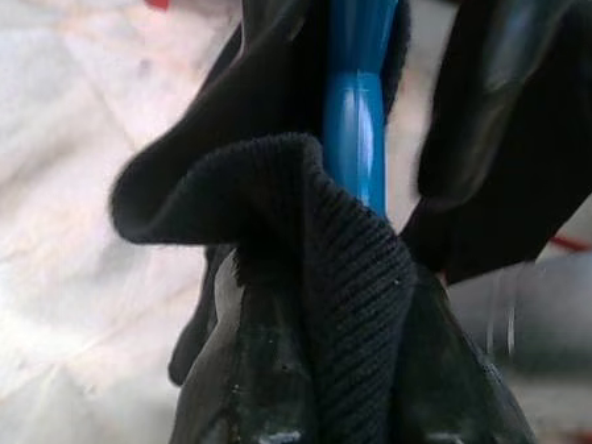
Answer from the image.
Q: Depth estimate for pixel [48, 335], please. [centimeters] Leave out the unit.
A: 72.3
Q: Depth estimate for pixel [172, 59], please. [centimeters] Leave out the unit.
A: 102.9
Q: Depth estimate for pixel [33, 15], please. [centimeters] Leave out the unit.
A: 99.4
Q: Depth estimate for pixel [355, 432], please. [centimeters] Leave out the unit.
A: 5.5
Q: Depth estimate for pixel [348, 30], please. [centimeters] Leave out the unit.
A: 9.2
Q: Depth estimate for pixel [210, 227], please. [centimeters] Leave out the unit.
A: 8.6
